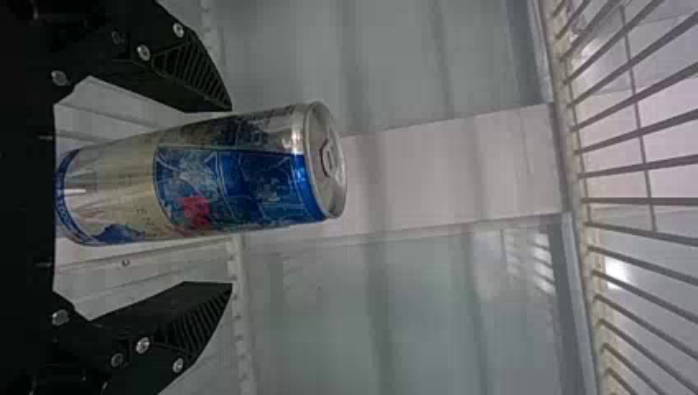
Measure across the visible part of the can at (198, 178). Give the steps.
True size: about 4.8 cm
Opposite edges: (191, 124), (206, 233)
Apparent size = sqrt((206 - 191)^2 + (233 - 124)^2) = 110 px
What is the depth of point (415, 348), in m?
0.309
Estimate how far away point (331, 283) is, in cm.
32.5
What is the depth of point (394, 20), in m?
0.307
